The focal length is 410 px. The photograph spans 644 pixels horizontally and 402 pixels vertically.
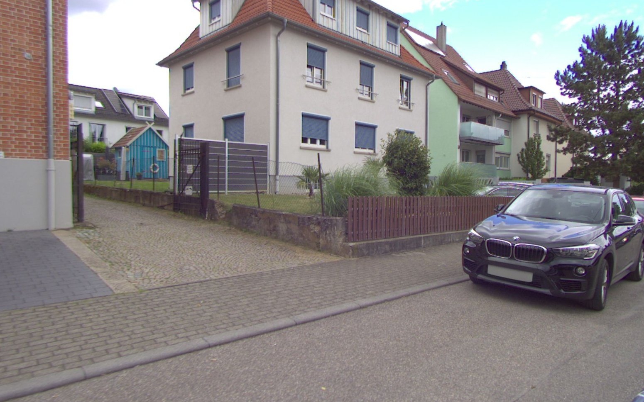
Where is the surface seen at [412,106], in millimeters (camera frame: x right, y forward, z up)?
(4975, 22634, 4999)

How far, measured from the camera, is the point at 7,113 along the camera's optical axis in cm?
831

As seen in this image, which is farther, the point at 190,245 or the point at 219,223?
the point at 219,223

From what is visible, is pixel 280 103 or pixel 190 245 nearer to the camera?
pixel 190 245

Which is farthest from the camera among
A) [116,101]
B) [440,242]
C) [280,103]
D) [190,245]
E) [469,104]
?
[116,101]

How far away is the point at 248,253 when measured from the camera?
7.84 m

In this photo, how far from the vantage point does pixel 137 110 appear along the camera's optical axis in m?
44.9

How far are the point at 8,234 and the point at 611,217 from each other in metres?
10.5

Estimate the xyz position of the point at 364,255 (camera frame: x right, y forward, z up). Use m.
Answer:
(0.83, 8.02, -1.02)

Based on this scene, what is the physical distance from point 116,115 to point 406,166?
4037 cm

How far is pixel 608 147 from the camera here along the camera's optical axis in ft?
86.7

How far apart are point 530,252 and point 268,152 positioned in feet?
38.0

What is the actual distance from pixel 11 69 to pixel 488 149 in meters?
32.4

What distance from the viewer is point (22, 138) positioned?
851 cm

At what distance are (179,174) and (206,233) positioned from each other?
4.36 meters

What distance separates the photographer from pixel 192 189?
466 inches

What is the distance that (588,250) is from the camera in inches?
210

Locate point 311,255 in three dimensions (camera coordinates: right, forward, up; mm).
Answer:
(-199, 7885, -994)

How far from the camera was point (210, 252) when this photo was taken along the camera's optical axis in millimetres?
7663

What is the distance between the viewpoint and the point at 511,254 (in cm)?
561

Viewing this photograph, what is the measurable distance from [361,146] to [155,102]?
3745 cm

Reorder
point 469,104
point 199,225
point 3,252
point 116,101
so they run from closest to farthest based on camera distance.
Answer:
point 3,252
point 199,225
point 469,104
point 116,101

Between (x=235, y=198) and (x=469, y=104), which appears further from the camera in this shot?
(x=469, y=104)
